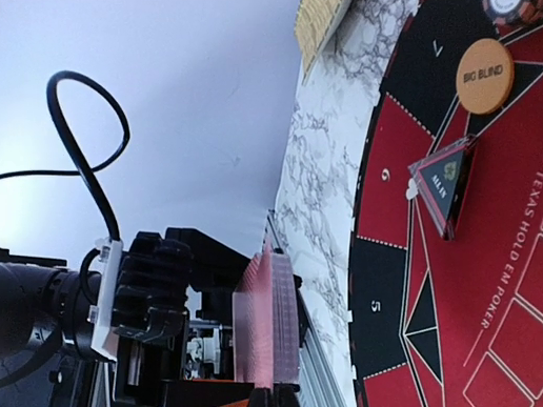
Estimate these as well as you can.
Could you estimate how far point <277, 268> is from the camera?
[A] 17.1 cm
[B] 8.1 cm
[A]
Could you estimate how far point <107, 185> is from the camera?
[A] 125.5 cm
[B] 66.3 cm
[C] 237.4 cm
[B]
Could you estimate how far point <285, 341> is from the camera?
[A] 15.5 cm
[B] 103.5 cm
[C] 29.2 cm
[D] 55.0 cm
[A]
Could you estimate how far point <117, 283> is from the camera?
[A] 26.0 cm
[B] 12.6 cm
[B]
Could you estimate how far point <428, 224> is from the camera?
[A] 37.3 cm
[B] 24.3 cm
[B]
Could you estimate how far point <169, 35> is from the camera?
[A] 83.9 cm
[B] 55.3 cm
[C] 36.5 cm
[B]
